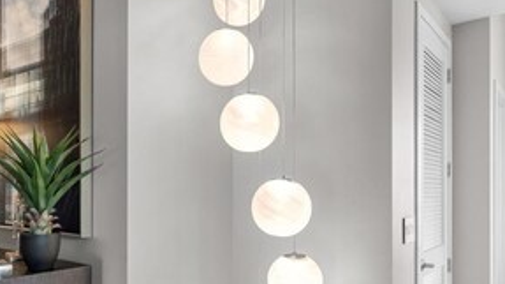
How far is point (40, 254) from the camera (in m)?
1.916
